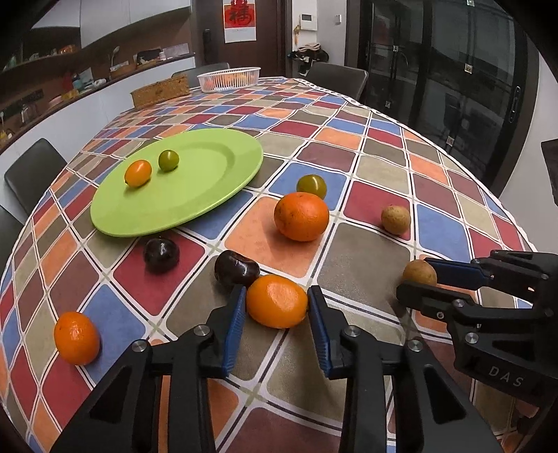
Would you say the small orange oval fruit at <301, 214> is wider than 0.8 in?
yes
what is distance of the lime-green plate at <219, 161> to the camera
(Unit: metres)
roughly 0.245 m
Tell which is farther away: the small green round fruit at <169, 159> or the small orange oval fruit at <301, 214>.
the small green round fruit
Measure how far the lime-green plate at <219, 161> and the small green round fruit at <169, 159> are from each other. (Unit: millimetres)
roughly 64 mm
